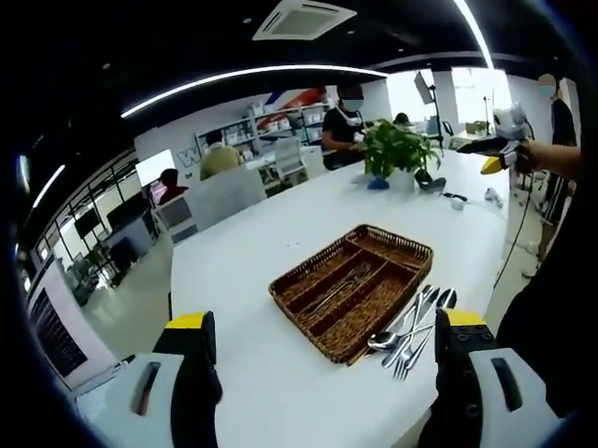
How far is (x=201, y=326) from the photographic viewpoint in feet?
0.268

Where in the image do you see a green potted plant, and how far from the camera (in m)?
(396, 154), 0.743 m

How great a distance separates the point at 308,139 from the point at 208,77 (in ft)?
8.883

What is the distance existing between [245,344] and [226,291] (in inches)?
8.61

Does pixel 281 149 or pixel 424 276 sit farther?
pixel 281 149

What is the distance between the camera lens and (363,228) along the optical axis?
1.991ft

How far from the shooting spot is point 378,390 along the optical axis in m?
0.239

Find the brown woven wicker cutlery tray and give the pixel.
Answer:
(353, 287)

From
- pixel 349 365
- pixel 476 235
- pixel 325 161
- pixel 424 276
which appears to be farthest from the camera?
pixel 325 161

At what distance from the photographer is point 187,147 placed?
359.3 cm

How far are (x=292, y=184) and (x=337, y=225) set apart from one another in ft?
8.035

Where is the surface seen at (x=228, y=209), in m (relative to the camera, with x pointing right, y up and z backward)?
(-0.553, 0.125, -1.131)

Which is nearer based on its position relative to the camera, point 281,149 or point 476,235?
point 476,235

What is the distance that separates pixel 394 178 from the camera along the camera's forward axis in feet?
2.830

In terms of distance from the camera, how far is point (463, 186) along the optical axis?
80.9 centimetres

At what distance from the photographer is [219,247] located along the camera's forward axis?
30.76 inches

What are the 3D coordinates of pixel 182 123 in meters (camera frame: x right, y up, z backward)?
(-3.187, 2.502, -3.333)

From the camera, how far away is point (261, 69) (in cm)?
286.7

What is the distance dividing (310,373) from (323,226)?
536 millimetres

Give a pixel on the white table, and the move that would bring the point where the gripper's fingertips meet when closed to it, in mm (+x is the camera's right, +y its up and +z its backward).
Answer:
(252, 252), offset (-235, -33, -567)
